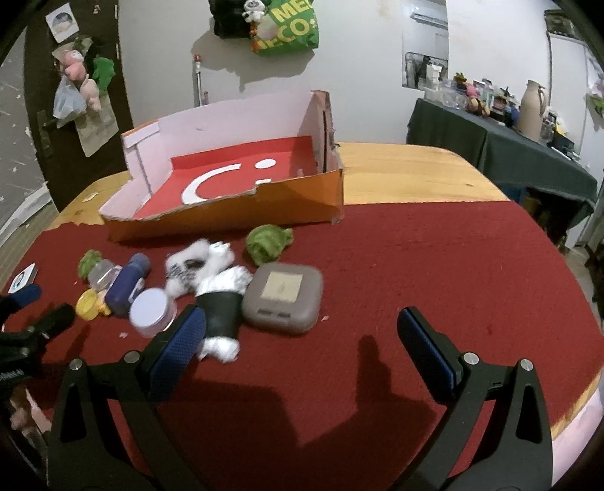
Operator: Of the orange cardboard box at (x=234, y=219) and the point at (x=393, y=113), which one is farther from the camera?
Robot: The point at (x=393, y=113)
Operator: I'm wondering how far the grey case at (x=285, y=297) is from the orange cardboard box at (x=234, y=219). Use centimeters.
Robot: Around 9.7 cm
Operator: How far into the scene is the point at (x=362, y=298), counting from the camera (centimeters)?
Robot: Around 15.3 cm
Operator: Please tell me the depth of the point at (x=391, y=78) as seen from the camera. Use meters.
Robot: Around 0.966 m
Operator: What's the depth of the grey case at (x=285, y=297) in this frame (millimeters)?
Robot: Around 138 mm
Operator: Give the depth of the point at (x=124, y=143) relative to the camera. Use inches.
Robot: Around 9.0 in
